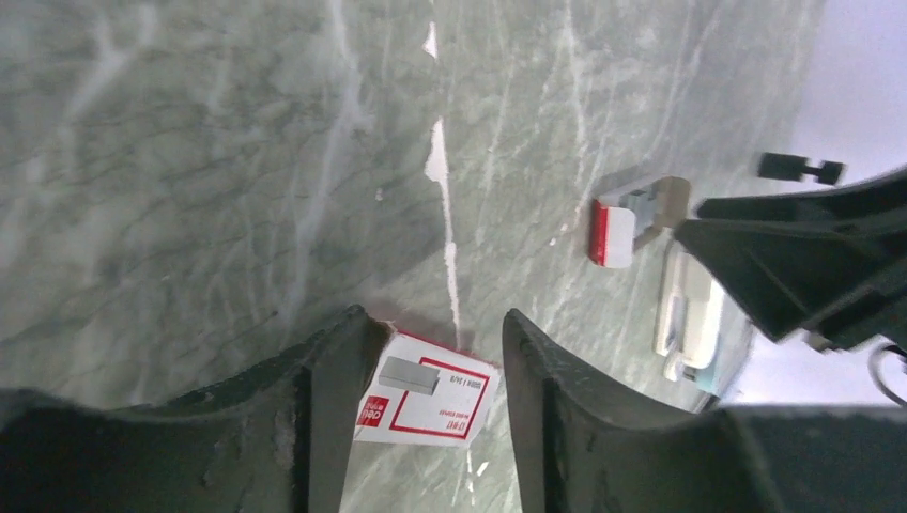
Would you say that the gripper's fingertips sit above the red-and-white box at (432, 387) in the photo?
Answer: yes
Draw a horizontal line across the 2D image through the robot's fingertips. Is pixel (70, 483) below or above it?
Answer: below
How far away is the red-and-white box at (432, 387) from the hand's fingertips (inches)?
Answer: 1.3
